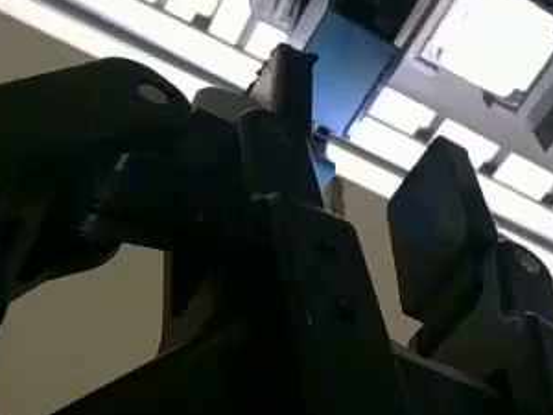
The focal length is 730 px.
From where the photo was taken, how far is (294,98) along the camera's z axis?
13.6cm

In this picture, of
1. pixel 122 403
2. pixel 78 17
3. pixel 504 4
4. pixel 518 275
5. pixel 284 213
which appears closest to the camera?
pixel 122 403

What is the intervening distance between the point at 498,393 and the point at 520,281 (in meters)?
0.026

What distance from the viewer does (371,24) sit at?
164mm

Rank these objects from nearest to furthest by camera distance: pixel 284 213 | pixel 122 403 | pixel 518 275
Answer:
pixel 122 403 → pixel 284 213 → pixel 518 275

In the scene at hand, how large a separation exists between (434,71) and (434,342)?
0.229 meters

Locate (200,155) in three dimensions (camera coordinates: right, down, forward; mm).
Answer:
(-11, -8, 109)

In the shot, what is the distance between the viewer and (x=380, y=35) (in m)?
0.164

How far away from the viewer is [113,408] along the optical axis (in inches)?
2.82

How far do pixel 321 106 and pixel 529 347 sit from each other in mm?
94

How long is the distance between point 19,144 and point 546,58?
27.4 centimetres

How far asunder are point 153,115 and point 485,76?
0.240 metres

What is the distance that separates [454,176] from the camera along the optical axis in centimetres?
13.5

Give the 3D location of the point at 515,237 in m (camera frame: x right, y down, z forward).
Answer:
(0.128, 0.016, 0.385)

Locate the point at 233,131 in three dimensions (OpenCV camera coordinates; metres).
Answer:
(-0.007, -0.012, 0.116)

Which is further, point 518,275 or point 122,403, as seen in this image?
point 518,275

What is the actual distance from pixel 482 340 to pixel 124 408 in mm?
55

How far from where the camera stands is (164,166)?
0.104 meters

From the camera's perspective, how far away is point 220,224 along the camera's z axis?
105 mm

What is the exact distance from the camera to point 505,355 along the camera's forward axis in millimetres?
97

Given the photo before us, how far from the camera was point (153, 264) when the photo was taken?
141.6cm

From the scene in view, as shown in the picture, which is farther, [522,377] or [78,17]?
[78,17]
